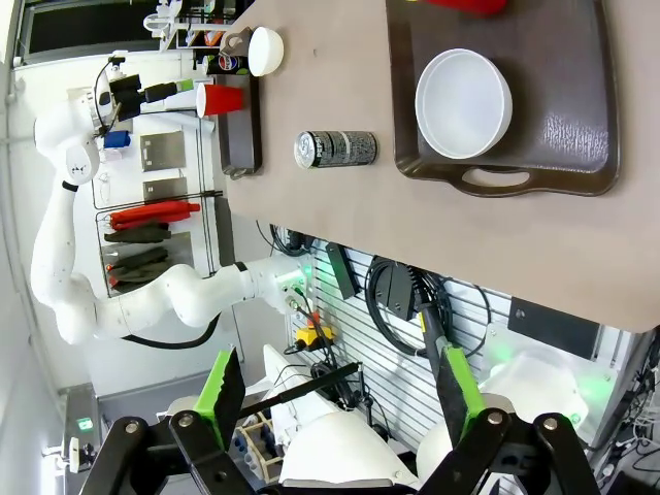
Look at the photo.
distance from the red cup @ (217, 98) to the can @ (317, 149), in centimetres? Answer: 52.7
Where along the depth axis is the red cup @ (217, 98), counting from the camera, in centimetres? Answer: 84.8
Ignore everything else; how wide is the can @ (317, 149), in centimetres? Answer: 4.9
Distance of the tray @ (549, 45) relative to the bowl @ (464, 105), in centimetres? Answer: 12.5
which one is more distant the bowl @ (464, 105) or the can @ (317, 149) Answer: can
